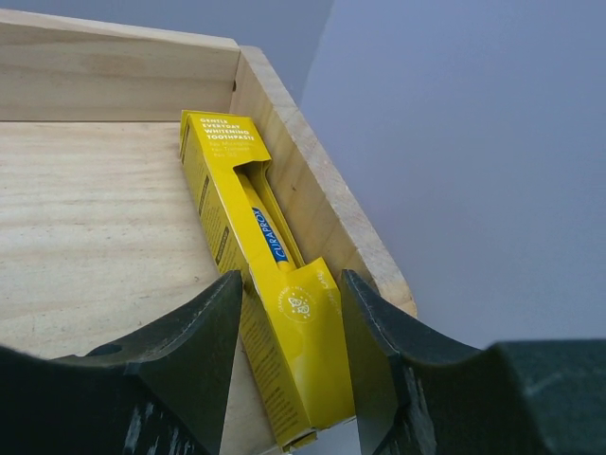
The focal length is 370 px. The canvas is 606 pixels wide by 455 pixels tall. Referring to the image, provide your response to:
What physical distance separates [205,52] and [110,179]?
8.9cm

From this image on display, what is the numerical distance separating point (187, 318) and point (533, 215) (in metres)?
0.22

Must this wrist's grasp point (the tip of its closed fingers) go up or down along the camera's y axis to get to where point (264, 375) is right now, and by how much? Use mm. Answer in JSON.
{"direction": "down", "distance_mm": 37}

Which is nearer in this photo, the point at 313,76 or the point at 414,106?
the point at 414,106

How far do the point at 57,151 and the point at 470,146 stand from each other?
255 millimetres

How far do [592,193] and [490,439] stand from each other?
0.726 feet

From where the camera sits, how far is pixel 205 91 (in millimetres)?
228

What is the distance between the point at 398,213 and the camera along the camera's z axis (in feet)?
1.03

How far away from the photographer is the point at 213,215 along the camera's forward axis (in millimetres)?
173

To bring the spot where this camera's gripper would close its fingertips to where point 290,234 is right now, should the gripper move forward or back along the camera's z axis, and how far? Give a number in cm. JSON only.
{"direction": "forward", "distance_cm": 3.8}

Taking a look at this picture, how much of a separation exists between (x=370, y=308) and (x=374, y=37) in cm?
30.0

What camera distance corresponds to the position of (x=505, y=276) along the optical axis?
245 millimetres

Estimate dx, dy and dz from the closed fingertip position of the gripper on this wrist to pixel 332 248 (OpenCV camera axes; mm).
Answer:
(18, -11, 13)

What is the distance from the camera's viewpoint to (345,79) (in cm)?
36.0

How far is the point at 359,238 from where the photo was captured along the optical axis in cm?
15.2

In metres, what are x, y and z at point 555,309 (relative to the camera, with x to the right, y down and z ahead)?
(0.150, 0.048, 0.221)

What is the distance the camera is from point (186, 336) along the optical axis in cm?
8.3

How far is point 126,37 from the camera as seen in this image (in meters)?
0.19

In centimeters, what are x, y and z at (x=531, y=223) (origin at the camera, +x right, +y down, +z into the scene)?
(14.1, -0.4, 23.0)

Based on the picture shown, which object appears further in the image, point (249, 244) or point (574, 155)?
point (574, 155)

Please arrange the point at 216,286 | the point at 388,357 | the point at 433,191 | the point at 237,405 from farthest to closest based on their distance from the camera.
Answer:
the point at 433,191 > the point at 237,405 > the point at 216,286 > the point at 388,357

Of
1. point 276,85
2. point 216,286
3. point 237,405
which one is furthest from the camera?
point 276,85

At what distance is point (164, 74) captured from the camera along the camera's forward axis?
0.21 m

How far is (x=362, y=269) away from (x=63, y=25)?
0.18 m

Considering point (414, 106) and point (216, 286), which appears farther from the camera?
point (414, 106)

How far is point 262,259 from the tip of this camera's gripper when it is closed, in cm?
1.4

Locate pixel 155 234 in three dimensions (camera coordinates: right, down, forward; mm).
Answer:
(-73, 2, 181)
